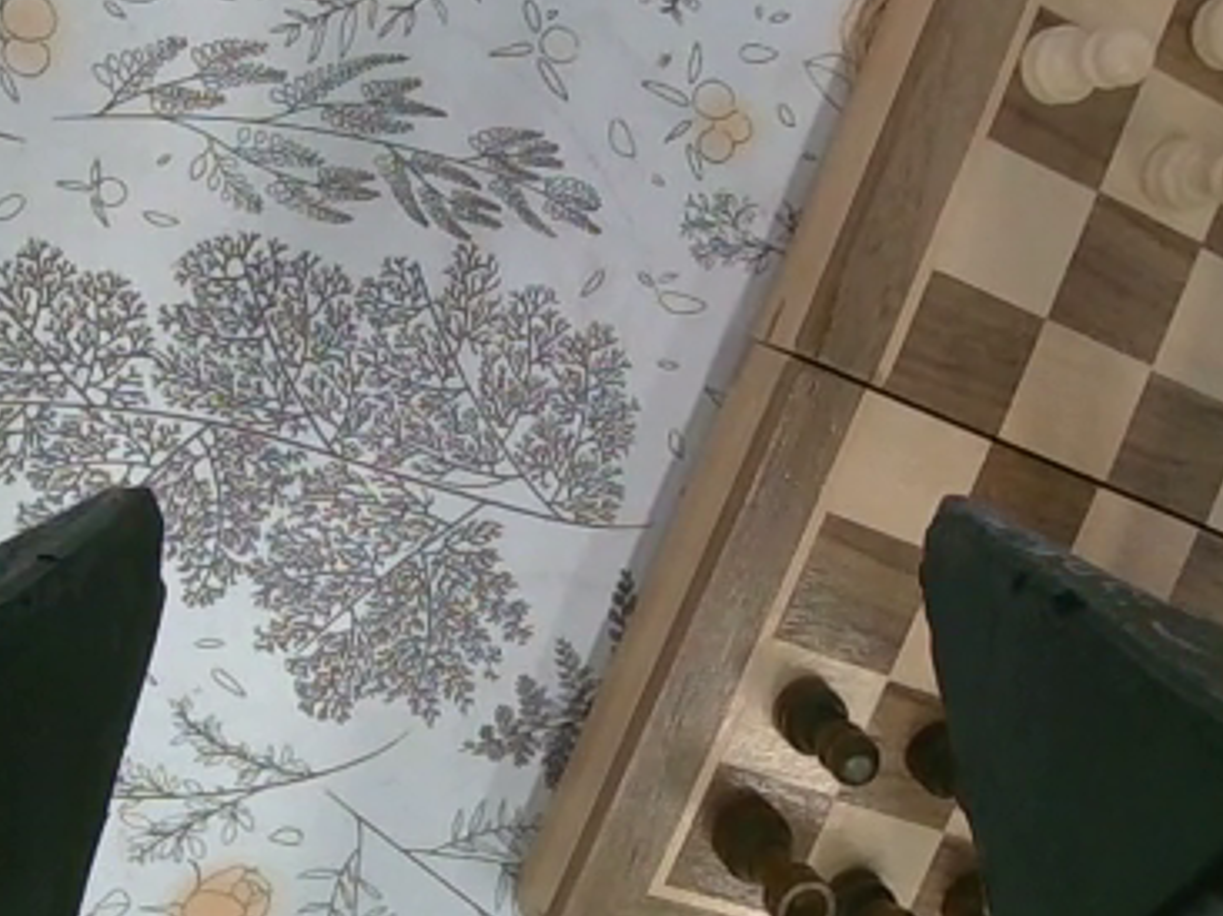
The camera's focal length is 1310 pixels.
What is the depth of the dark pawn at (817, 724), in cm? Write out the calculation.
Physical span: about 2.6 cm
Endpoints: (785, 692), (870, 777)
Span in the image = sqrt((870 - 785)^2 + (777 - 692)^2) = 120 px
Distance = focal length * physical span / span in the image = 1310 * 2.6 / 120 = 28.4 cm
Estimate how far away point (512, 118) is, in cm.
27.8
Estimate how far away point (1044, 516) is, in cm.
29.3
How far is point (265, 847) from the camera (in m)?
0.288
